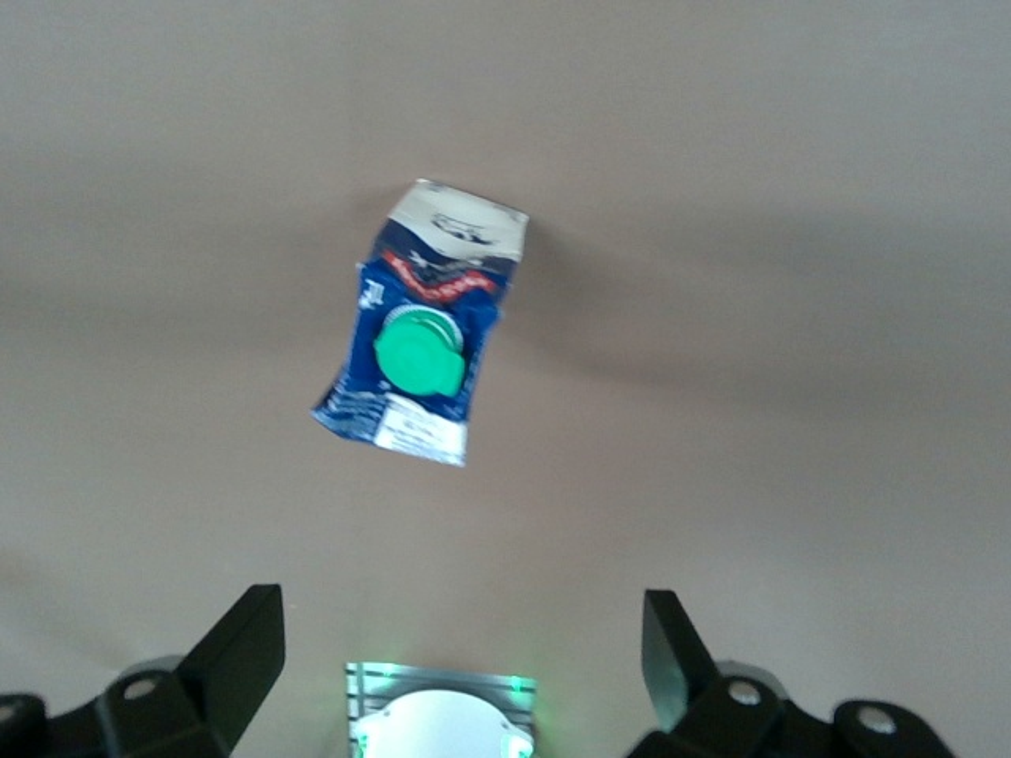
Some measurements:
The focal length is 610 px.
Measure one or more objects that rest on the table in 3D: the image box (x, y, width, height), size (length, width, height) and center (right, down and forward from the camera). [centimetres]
1. blue wipes packet: [313, 180, 215, 286]; [7.0, 6.8, 19.8]; [-3.4, -4.7, 32.6] cm

